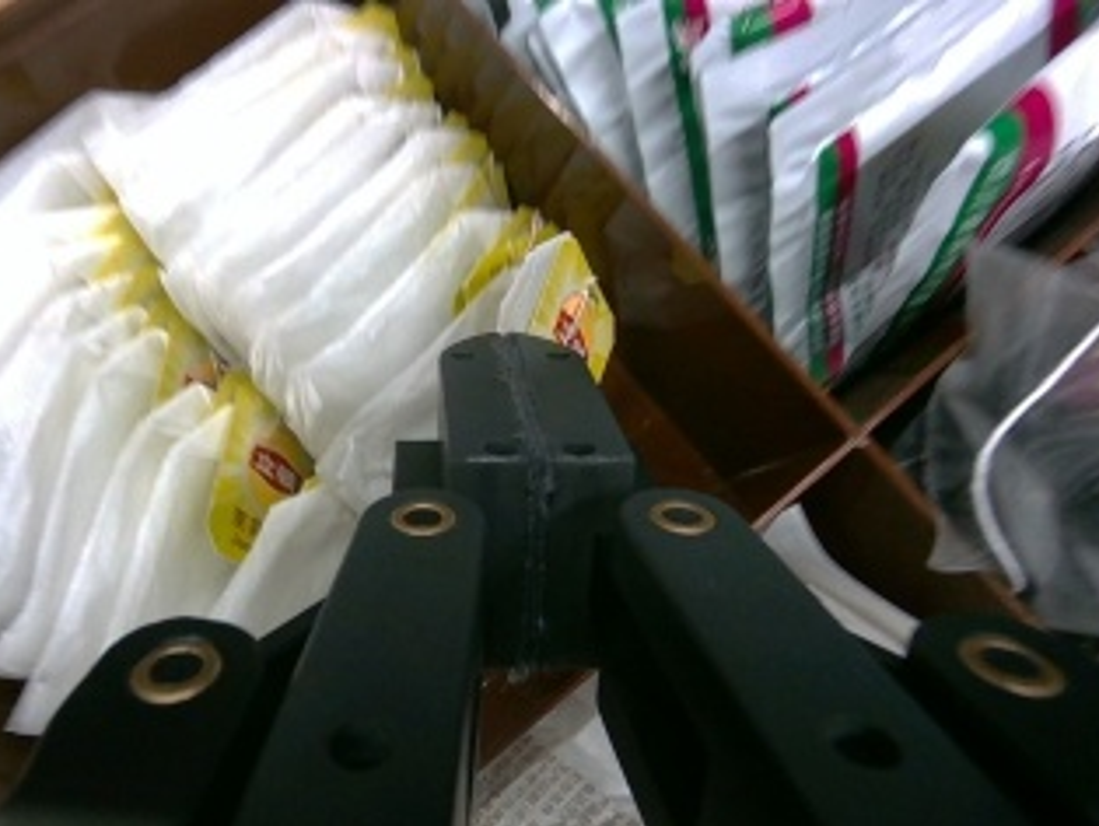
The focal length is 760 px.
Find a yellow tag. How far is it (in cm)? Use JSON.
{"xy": [264, 474], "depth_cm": 12.9}
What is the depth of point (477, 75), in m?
0.13
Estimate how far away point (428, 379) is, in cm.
12.8
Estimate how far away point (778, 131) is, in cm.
11.1
